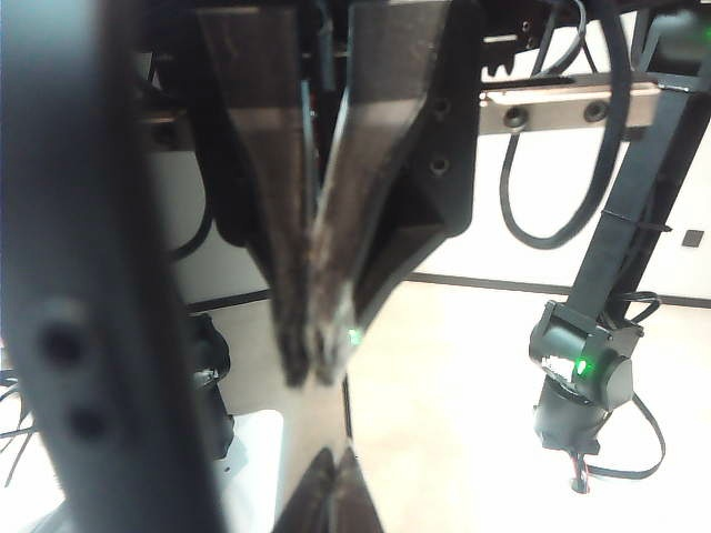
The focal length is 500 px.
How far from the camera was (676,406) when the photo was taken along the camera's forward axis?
5.574 ft

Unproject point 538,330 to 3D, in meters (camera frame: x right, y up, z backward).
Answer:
(0.157, -0.057, -0.458)

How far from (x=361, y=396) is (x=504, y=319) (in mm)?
870

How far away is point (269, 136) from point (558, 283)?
246.1 centimetres

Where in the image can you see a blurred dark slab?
[78,279]

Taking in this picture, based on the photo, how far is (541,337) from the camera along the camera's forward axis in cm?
45.5

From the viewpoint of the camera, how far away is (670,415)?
5.390ft

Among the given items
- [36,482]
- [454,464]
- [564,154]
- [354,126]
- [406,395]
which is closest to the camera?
[354,126]

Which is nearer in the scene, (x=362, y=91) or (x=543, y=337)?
(x=362, y=91)

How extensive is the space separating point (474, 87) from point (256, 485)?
0.322 m

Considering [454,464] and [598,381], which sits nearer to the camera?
[598,381]

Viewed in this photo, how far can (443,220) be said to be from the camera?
131 millimetres

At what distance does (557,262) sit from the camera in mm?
2334

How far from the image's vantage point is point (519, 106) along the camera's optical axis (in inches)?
5.07

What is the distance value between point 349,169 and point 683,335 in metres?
2.530

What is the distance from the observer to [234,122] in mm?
96

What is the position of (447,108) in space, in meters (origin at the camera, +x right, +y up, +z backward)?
(0.019, 0.038, -0.120)

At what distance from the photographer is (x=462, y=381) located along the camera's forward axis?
1764mm
